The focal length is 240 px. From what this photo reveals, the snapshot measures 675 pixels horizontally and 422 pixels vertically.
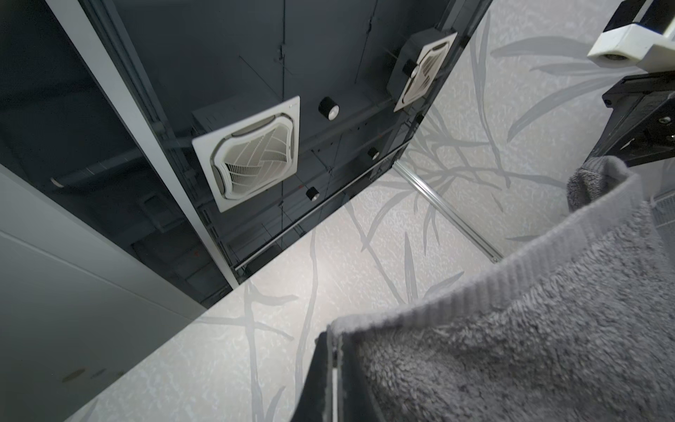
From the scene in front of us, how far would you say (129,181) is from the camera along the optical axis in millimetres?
2261

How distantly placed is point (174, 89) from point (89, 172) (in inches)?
34.60

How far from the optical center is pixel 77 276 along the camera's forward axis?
5.335 feet

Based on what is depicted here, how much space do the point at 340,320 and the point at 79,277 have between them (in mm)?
2376

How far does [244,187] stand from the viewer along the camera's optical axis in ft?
7.590

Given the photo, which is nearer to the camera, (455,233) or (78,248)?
(455,233)

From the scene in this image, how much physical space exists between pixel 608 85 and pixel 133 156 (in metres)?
2.318

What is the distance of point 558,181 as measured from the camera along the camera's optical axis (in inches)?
26.71

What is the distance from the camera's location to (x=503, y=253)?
89.9cm

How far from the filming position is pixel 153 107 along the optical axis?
5.393 feet

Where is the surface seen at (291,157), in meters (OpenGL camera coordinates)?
(-0.477, 0.521, -2.524)

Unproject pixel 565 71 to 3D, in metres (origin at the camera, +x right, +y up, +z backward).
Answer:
(0.547, 0.310, -0.567)

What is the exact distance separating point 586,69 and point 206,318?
1.083 metres

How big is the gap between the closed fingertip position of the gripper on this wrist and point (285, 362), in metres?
0.635

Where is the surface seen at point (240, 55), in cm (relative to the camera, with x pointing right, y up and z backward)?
(-88.6, 133.3, -218.4)

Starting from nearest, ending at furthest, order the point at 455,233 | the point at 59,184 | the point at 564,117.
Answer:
the point at 564,117 < the point at 455,233 < the point at 59,184

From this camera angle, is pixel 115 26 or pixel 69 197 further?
pixel 69 197

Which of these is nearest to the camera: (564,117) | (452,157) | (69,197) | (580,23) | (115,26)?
(580,23)

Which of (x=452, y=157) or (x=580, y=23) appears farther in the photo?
(x=452, y=157)

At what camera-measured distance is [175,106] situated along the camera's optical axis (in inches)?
81.72

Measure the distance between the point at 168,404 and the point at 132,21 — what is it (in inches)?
82.08

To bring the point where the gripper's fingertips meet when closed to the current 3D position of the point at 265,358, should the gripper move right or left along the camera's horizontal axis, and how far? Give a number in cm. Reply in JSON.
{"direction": "left", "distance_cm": 18.3}

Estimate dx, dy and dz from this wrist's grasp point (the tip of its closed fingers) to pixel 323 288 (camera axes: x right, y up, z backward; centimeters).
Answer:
(-3.8, -17.6, -64.1)

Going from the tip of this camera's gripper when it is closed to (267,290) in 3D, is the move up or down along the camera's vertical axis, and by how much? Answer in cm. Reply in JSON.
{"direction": "down", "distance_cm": 16.9}

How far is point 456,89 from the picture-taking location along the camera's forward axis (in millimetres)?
751

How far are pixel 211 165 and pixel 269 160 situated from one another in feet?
1.886

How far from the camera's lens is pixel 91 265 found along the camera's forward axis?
164.1 centimetres
